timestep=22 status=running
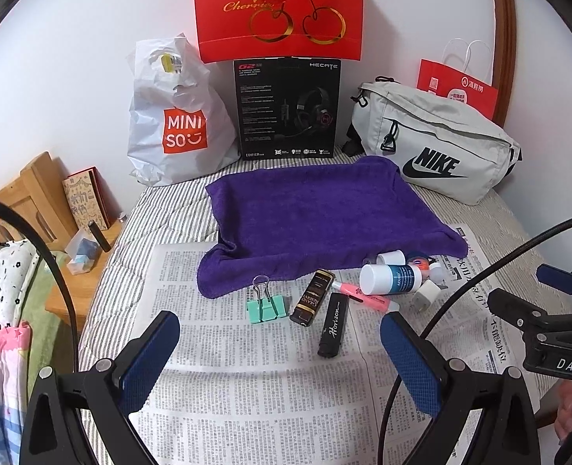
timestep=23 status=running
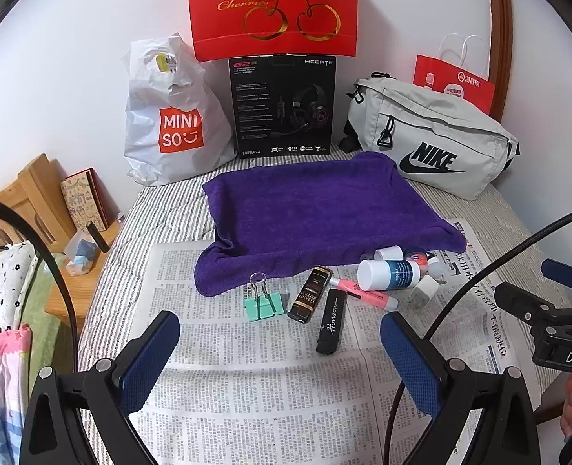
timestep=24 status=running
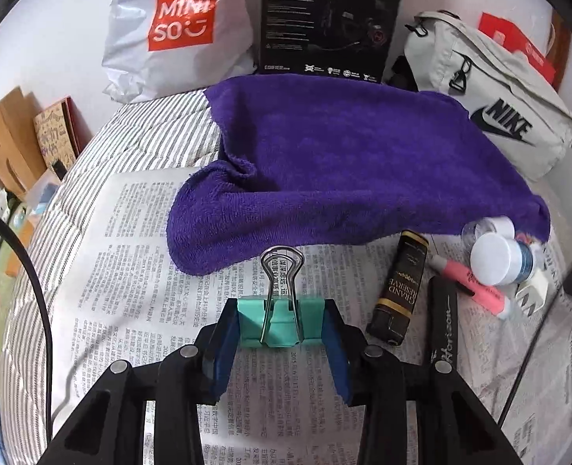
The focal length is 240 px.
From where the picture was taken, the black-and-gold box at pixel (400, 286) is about 0.126 m away.
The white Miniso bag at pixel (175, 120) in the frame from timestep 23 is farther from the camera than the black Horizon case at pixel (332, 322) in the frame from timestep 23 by 0.127 m.
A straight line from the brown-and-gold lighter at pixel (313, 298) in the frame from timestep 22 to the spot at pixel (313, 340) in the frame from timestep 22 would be 0.050 m long.
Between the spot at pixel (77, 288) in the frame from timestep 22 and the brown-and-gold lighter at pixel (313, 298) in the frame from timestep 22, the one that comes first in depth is the brown-and-gold lighter at pixel (313, 298) in the frame from timestep 22.
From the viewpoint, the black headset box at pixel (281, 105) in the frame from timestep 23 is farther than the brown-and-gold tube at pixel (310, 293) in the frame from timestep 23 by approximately 0.173 m.
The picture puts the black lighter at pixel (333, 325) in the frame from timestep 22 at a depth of 0.242 m.
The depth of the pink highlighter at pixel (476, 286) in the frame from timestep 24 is 0.124 m.
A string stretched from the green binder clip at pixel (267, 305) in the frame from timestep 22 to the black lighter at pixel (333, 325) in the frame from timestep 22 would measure 0.077 m.
